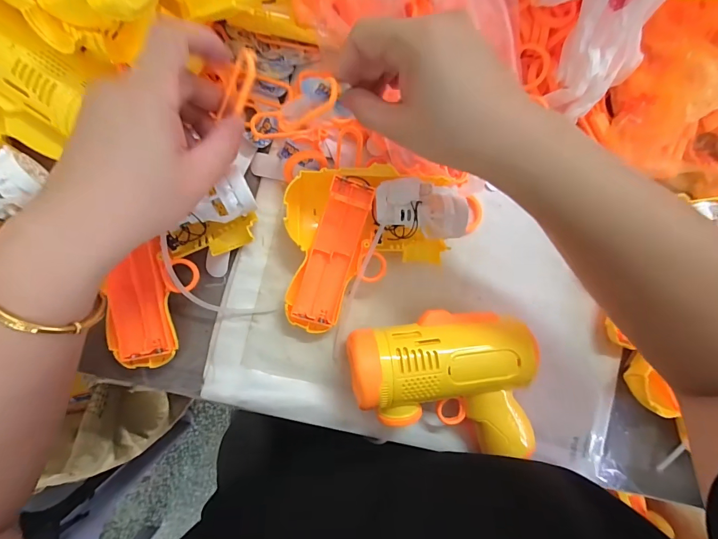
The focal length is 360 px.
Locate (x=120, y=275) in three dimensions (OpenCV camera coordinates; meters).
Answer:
(-0.165, 0.004, 0.249)

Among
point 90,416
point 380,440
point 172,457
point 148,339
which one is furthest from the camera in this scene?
point 172,457

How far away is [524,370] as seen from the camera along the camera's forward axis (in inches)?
10.05

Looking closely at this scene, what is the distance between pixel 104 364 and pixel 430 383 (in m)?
0.239

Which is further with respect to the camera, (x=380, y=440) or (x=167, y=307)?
(x=380, y=440)

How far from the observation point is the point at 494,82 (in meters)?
0.181

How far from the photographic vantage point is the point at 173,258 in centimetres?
25.3

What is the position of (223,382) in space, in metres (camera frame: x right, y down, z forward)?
(-0.103, 0.086, 0.274)

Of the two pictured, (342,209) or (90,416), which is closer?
(342,209)

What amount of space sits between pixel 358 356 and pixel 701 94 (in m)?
0.316

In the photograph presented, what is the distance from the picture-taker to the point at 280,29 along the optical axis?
0.271 metres

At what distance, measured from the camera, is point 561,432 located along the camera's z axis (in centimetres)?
31.5

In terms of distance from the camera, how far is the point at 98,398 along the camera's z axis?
1.406 ft

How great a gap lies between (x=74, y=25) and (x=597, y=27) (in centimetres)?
35.6

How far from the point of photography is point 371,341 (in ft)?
0.815

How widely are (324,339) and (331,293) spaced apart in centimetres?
3.7

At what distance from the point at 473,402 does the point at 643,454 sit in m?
0.194

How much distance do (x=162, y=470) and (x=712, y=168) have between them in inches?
46.35

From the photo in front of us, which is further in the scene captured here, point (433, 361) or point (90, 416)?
point (90, 416)

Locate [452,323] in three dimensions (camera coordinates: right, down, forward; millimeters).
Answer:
(69, 39, 265)

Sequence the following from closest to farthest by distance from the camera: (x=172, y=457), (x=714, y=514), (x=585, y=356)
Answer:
(x=714, y=514) < (x=585, y=356) < (x=172, y=457)

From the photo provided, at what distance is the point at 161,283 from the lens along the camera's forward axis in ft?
0.829

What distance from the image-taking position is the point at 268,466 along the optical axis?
0.290 metres
